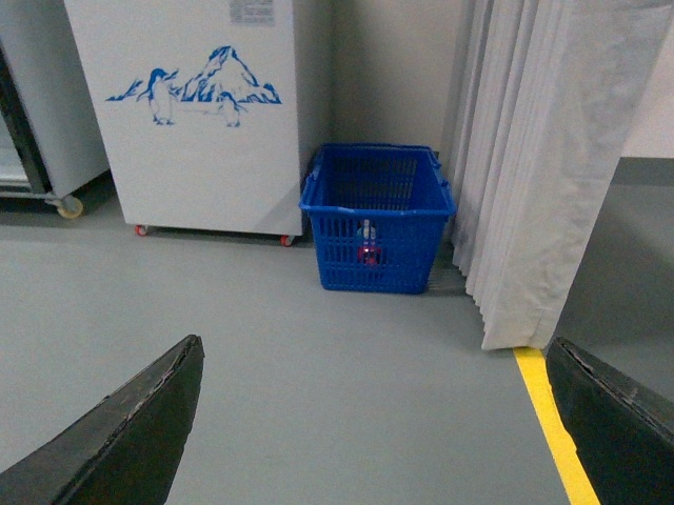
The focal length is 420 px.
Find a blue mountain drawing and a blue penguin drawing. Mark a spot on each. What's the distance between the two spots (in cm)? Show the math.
Blue mountain drawing: pixel (225, 84), depth: about 93.4 cm
Blue penguin drawing: pixel (158, 94), depth: about 96.2 cm
Gap in the image plane: about 16.4 cm
Depth gap = 96.2 - 93.4 = 2.8 cm
Straight-line distance = sqrt(gap in the image plane^2 + depth gap^2) = sqrt(16.4^2 + 2.8^2) = 16.6 cm
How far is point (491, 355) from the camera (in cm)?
86.9
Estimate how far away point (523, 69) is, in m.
0.696
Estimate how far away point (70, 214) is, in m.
1.283
